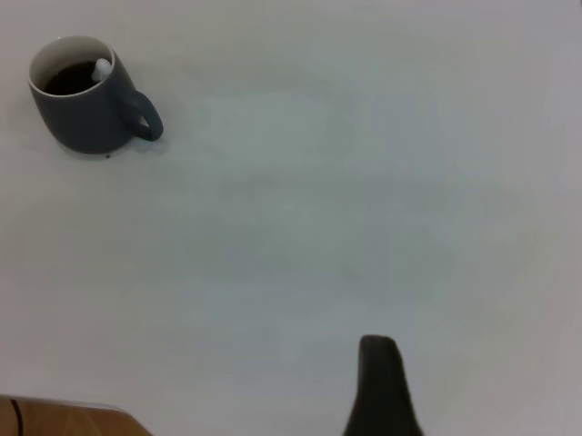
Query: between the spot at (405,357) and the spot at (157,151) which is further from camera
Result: The spot at (157,151)
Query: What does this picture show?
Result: It shows a dark mug on a pale, mostly empty surface, with part of a black gripper at the bottom edge.
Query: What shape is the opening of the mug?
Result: The opening of the mug is round.
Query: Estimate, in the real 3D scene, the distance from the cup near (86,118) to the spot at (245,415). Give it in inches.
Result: 12.1 inches
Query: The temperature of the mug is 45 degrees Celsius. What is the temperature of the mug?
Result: The temperature of the mug is 45 degrees Celsius.
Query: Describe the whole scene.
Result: A dark mug with a small white object inside sits near one corner of a pale, mostly bare surface. A blurry black shape, likely part of the gripper, reaches in from the bottom edge. Something brown shows in the bottom left corner.
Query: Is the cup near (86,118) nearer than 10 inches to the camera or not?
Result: No
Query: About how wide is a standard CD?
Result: A standard CD is about 12 centimetres across.
